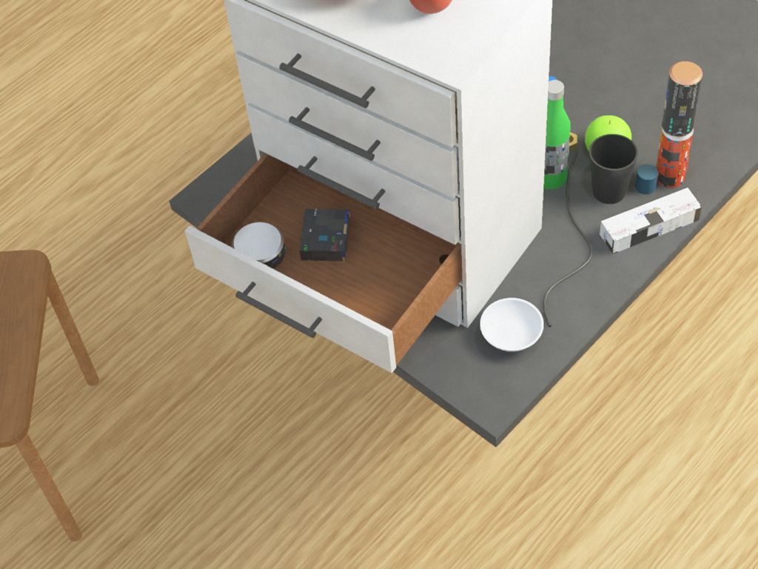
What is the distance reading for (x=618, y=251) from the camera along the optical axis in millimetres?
2393

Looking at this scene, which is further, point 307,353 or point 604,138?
point 307,353

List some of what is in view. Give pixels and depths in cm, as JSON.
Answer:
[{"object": "cylinder", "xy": [646, 178], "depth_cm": 243.0}, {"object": "box", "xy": [325, 235], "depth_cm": 226.7}]

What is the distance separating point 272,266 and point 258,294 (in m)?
0.06

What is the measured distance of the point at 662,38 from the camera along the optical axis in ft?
8.79

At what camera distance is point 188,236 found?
2209mm

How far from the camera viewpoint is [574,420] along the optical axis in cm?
300.5

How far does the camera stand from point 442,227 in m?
2.12

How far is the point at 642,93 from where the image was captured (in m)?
2.60

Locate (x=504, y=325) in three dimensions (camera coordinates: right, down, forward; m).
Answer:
(0.208, 0.068, 2.317)

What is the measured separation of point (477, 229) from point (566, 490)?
945 millimetres

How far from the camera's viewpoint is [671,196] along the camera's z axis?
2.41 m

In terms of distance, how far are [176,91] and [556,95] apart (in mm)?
1587

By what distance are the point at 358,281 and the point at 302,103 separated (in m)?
0.32

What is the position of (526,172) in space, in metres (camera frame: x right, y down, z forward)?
(0.237, -0.180, 2.237)

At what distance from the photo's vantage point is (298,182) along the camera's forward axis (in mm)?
2372

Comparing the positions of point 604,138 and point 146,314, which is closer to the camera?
point 604,138

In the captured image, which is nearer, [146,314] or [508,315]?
[508,315]
